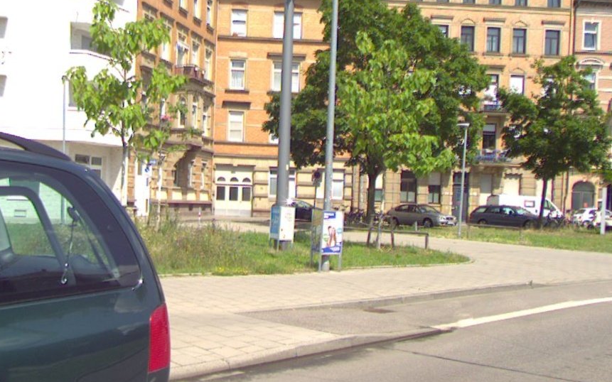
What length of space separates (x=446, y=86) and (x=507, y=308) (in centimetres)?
2297

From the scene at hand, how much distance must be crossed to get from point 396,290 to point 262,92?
39597 millimetres

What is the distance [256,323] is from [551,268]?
499 inches

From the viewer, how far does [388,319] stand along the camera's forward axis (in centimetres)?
1014

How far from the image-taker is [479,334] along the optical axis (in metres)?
9.44

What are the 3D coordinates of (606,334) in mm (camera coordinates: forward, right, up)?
(9861, 3738, -1783)

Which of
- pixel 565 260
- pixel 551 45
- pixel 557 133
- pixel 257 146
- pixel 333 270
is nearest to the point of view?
pixel 333 270

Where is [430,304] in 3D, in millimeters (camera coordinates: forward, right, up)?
(12258, 1992, -1819)

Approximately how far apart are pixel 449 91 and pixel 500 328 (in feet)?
95.3

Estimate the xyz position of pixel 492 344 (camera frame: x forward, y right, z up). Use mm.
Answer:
(8793, 2123, -1733)

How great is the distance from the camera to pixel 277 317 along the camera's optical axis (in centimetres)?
926

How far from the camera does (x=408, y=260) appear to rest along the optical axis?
18.3 m

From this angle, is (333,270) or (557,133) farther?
(557,133)

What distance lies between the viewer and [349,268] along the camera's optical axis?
1581 cm

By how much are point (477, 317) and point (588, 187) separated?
49.8 meters

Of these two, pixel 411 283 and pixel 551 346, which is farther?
pixel 411 283

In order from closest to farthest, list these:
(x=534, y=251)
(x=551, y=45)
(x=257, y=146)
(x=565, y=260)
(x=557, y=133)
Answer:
(x=565, y=260) < (x=534, y=251) < (x=557, y=133) < (x=257, y=146) < (x=551, y=45)

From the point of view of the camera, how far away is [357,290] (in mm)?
12427

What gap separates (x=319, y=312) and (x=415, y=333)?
143 centimetres

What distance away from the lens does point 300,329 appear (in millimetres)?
8391

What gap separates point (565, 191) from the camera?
2234 inches

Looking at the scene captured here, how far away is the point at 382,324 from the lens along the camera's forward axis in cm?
948

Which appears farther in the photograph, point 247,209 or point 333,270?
point 247,209
